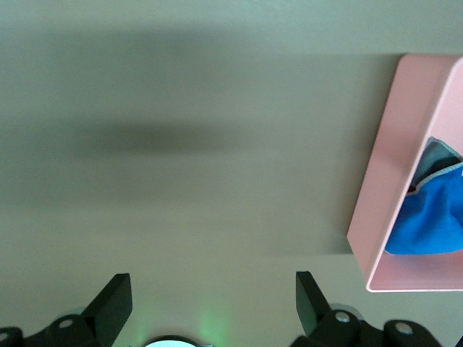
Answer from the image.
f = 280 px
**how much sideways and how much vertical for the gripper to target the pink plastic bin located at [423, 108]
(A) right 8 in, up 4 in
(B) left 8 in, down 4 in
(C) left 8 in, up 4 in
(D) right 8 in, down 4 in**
(A) right 8 in, up 4 in

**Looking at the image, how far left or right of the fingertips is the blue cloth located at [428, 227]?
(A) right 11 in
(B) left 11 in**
(A) right 11 in

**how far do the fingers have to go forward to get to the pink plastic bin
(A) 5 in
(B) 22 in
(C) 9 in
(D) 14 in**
(A) 5 in

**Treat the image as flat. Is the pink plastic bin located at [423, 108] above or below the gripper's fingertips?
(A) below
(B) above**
(B) above

